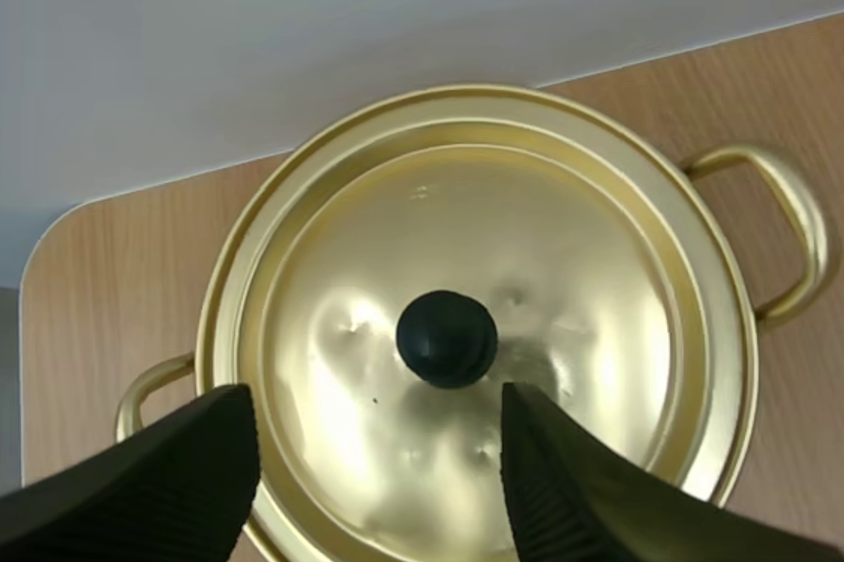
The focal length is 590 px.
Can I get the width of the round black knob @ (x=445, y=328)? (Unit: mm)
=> 29 mm
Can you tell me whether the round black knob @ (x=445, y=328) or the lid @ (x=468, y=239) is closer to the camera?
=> The round black knob
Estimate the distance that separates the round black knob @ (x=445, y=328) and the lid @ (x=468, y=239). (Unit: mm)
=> 43 mm
